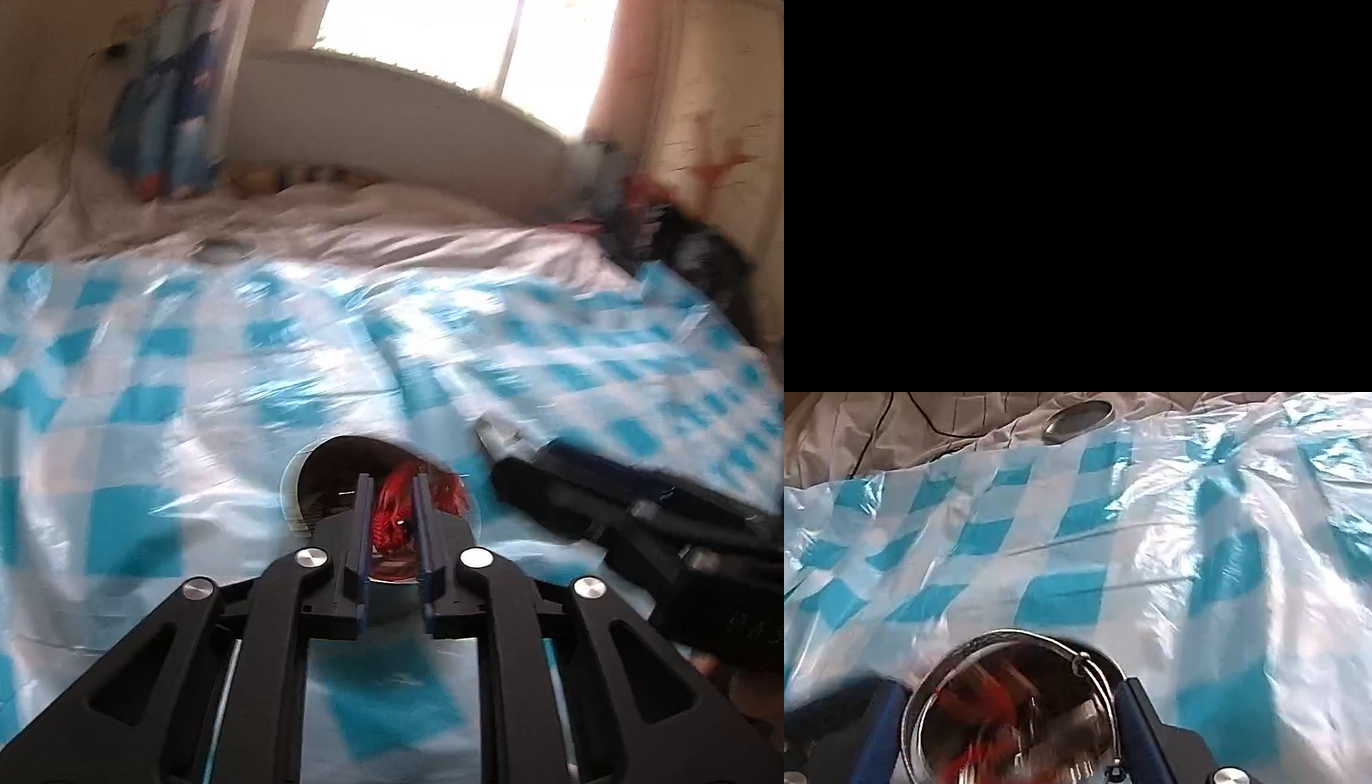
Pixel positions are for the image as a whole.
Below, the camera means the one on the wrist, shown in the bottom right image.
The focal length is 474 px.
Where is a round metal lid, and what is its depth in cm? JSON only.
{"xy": [1076, 417], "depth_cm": 62.3}
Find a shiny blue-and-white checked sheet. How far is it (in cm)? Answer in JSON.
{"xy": [1276, 599], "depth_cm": 22.0}
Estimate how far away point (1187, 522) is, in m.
0.34
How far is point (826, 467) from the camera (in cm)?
66.6
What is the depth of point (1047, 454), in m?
0.54
